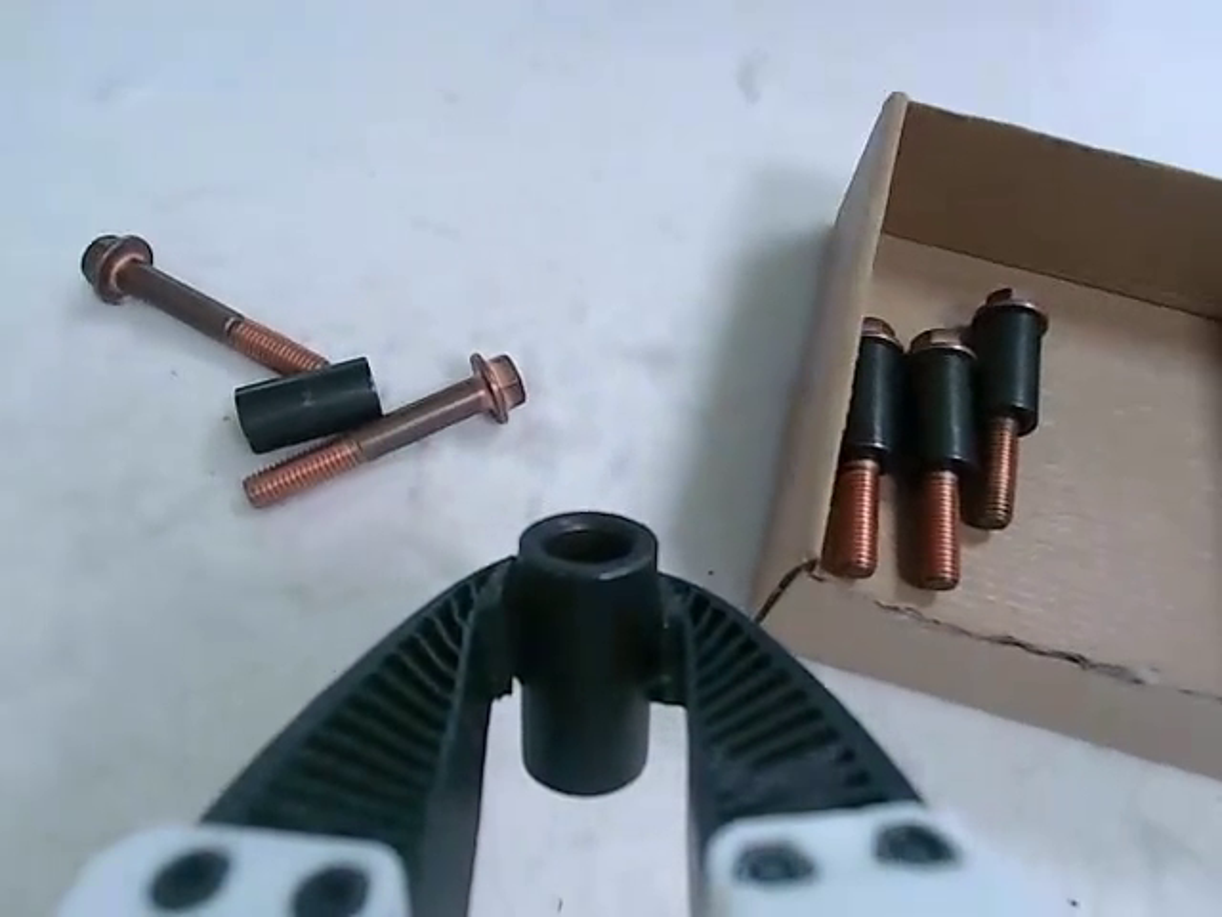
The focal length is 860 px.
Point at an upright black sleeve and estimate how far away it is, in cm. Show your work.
Pixel: (589, 660)
Edges: (585, 512), (585, 795)
Size in the image = 795 - 512 = 283 px
Real size: about 4.2 cm
Depth = focal length * real size / size in the image = 860 * 4.2 / 283 = 12.8 cm
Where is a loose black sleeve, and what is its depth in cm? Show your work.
Pixel: (308, 402)
Edges: (239, 423), (374, 389)
Size in the image = sqrt((374 - 239)^2 + (423 - 389)^2) = 139 px
Real size: about 3.3 cm
Depth = focal length * real size / size in the image = 860 * 3.3 / 139 = 20.4 cm
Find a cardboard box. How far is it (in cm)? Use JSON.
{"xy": [827, 413], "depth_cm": 19.2}
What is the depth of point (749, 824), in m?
0.080
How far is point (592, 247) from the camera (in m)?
0.274
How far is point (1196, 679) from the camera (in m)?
0.213
